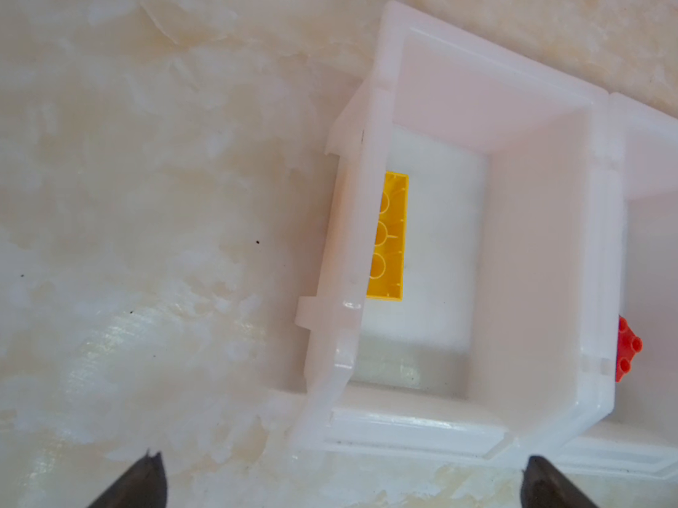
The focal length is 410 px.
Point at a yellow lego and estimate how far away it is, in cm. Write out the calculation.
Pixel: (389, 237)
Edges: (384, 300), (402, 174)
Apparent size = sqrt((402 - 384)^2 + (300 - 174)^2) = 127 px
Real size: about 6.5 cm
Depth = focal length * real size / apparent size = 410 * 6.5 / 127 = 21.0 cm
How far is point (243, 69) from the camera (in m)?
0.23
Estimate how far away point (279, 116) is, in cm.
23.4
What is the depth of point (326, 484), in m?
0.22
